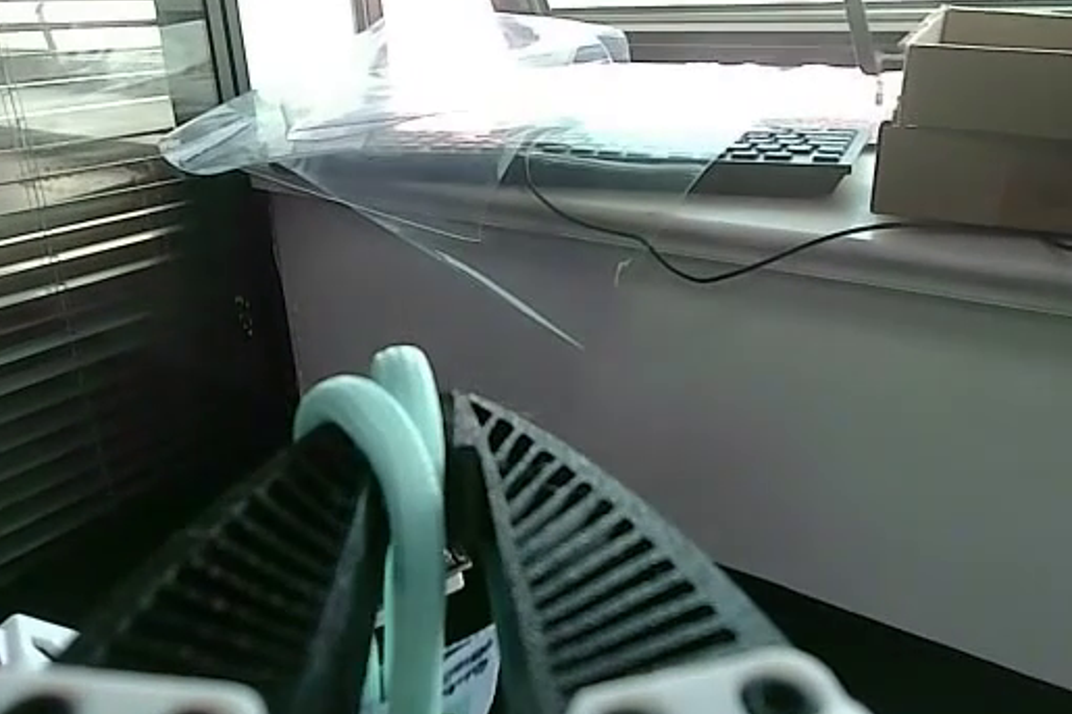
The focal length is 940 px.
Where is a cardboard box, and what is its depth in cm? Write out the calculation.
Position in the image: (1060, 188)
Edges: (1010, 228), (1019, 137)
Span in pixels = √((1019 - 1010)² + (228 - 137)²) = 91 px
True span ≈ 4.8 cm
Distance = focal length × true span / span in pixels = 940 × 4.8 / 91 = 49.6 cm
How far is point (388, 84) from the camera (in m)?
0.862
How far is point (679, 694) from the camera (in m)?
0.076
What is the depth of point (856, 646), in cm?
59.8
